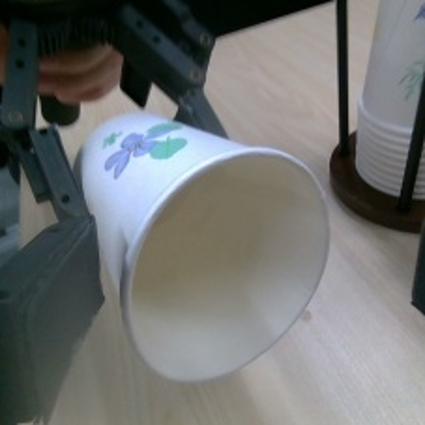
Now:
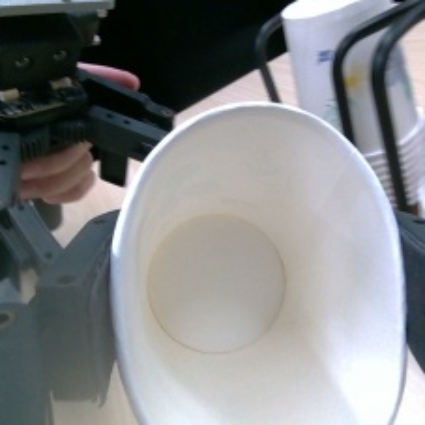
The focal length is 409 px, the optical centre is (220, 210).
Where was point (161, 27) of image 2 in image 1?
out of view
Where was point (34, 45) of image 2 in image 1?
out of view
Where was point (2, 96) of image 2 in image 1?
out of view
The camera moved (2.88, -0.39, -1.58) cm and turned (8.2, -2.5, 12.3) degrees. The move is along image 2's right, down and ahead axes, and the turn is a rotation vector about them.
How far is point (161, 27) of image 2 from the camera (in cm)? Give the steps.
Same point in image 1: out of view, so can't triangulate
Depth by eye ≈ 72.0 cm
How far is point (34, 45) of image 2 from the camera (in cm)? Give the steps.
Same point in image 1: out of view, so can't triangulate
Depth by eye ≈ 19.6 cm
